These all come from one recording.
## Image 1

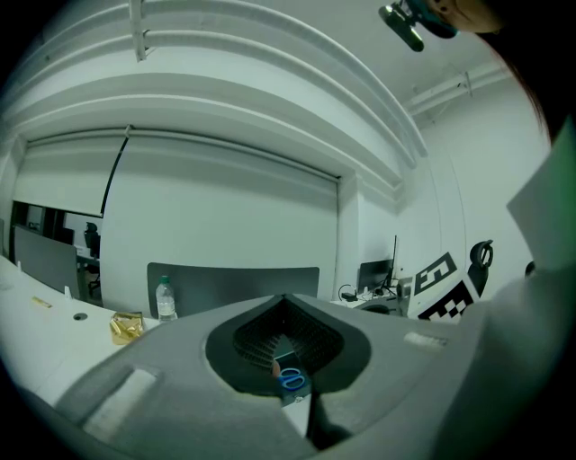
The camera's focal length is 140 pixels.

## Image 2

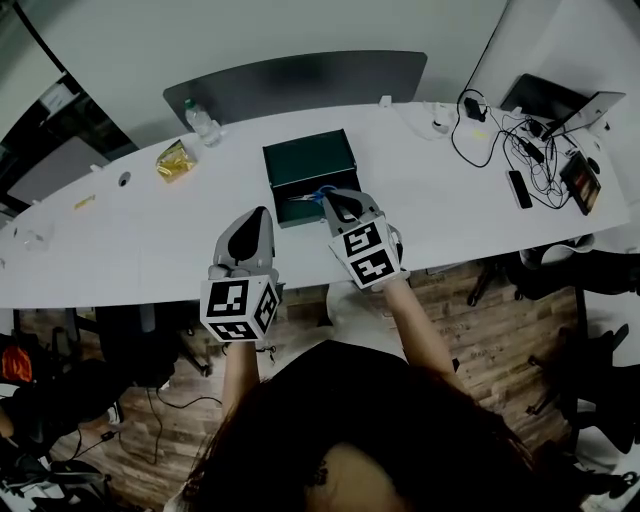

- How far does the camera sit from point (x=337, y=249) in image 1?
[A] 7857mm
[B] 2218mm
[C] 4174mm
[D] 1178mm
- D
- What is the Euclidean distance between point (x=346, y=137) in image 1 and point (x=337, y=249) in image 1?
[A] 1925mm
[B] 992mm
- B
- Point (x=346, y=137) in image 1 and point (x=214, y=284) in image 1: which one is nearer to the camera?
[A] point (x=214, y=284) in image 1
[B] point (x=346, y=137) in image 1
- A
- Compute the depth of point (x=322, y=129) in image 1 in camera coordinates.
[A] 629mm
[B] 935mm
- B
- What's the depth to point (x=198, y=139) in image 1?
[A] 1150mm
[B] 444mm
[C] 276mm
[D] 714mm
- D
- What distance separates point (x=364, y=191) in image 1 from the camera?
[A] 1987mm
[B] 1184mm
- B
